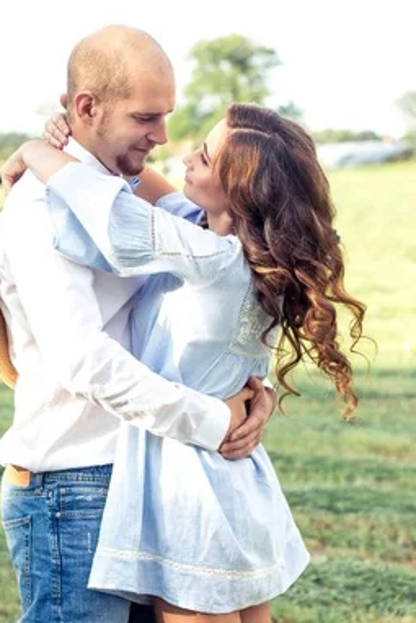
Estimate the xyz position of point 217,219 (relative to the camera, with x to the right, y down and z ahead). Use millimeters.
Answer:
(18, -167, 2684)

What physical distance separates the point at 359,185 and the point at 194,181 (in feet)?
110

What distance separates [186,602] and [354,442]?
5198mm

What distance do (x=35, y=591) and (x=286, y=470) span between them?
176 inches

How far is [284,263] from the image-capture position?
8.44ft

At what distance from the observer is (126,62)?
2527 millimetres

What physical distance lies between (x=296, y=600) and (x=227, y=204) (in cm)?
268

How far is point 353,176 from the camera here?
3972 cm

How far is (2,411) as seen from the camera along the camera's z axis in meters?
8.73

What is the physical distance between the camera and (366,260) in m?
18.7

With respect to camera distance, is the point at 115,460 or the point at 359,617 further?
the point at 359,617

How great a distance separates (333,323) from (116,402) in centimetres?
47

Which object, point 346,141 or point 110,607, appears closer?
point 110,607

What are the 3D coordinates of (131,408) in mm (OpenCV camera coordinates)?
(-126, 159, 2440)

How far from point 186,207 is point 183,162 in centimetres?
18

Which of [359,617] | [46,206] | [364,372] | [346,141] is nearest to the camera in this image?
[46,206]

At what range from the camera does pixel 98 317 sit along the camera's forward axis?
247cm

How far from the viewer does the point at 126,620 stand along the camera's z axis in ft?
8.52

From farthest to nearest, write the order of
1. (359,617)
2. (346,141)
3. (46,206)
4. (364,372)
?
(346,141) → (364,372) → (359,617) → (46,206)

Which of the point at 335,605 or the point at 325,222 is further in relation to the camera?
the point at 335,605

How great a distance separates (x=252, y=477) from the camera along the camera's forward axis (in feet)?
8.71

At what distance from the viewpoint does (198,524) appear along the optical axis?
253 centimetres

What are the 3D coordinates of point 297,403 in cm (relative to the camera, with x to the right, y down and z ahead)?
(53, 54, 877)
